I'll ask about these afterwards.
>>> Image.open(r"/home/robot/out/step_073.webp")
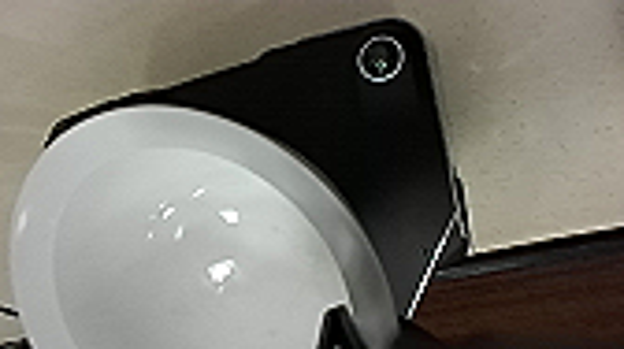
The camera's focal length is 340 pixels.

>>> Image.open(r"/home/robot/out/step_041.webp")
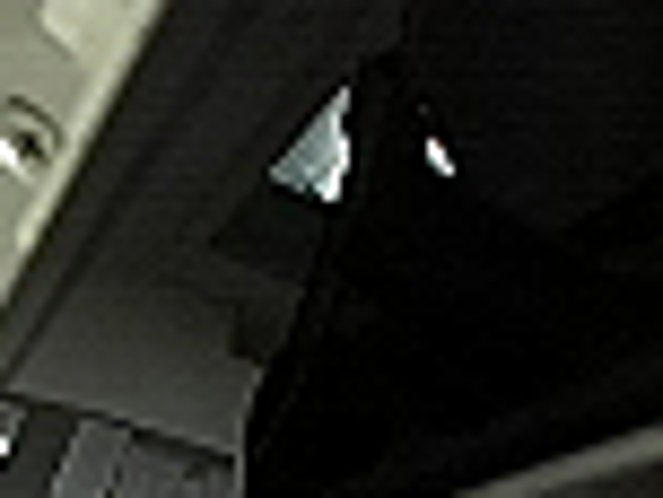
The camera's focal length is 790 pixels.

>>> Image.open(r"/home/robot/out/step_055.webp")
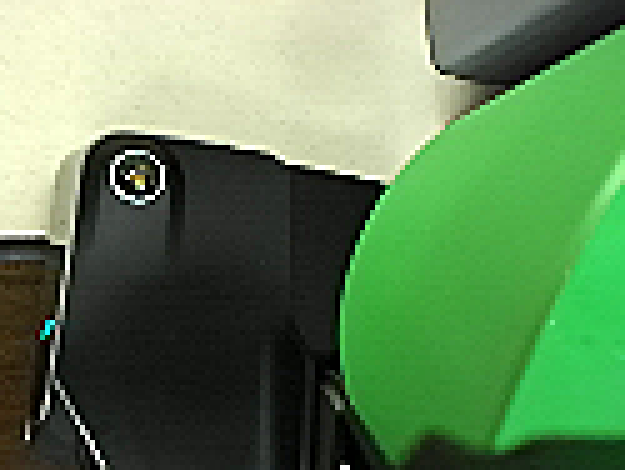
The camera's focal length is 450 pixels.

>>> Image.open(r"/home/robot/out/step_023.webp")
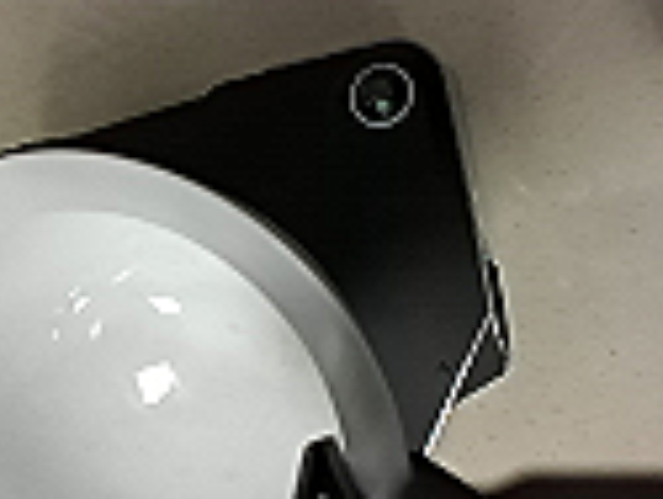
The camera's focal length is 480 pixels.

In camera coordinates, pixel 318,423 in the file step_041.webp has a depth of 24.4 centimeters.
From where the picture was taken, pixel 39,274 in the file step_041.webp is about 31.5 centimeters away.
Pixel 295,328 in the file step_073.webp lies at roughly 15.7 centimeters from the camera.
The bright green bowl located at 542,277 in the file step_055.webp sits 9.5 centimeters from the camera.
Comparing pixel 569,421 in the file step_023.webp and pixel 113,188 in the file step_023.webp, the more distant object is pixel 569,421 in the file step_023.webp.
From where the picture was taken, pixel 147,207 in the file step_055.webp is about 44.3 centimeters away.
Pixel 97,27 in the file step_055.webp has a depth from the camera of 73.1 centimeters.
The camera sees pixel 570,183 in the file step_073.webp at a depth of 59.6 centimeters.
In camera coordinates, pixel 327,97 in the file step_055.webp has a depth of 93.5 centimeters.
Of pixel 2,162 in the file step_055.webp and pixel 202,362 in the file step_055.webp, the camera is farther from pixel 2,162 in the file step_055.webp.
